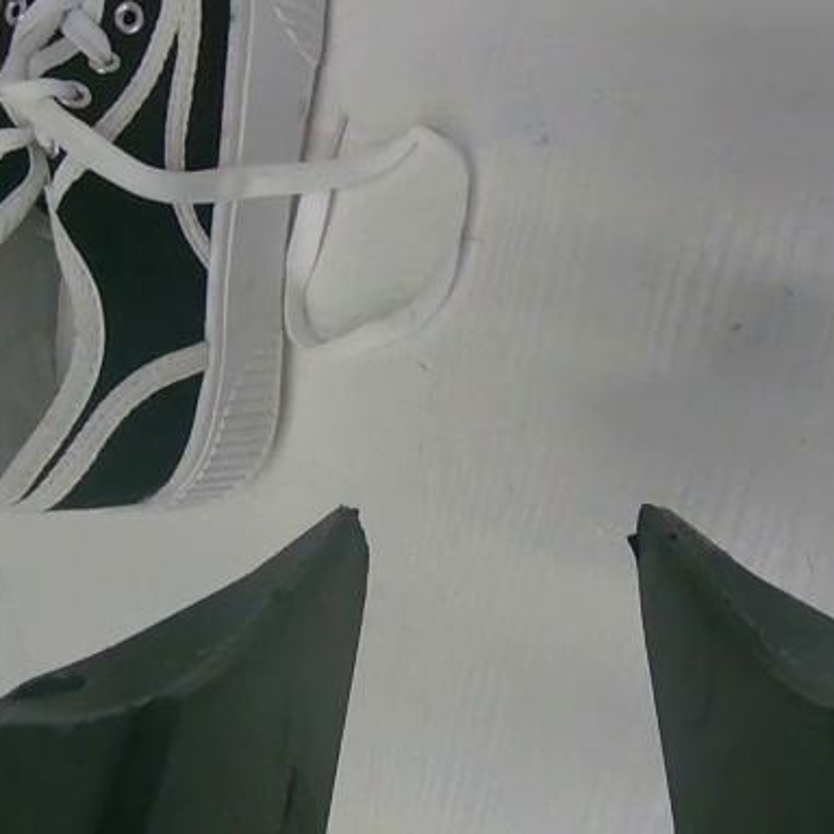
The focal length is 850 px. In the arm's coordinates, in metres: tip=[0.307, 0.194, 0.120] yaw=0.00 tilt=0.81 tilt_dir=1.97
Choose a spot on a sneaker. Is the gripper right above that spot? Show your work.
Sneaker: at (146, 96)
Going straight down, the gripper lands at: (645, 437)
Gap right in the picture ~ -0.130 m
Gap up in the picture ~ 0.096 m
Picture right, in the arm's axes = (cos(yaw), sin(yaw)) = (cos(0.00), sin(0.00)) = (1.000, 0.000)
Picture up, in the arm's axes = (-sin(yaw), cos(yaw)) = (0.000, 1.000)
Move = gap right * picture right + gap up * picture up = -0.130 * (1.000, 0.000) + 0.096 * (0.000, 1.000) = (-0.130, 0.096) m
Goal = tip + move = (0.307, 0.194) + (-0.130, 0.096) = (0.177, 0.290) m
Distance to move = sqrt((-0.130)**2 + 0.096**2) = 0.162 m
Lined up (within 0.02 m)? 0.162 >= 0.02, so no
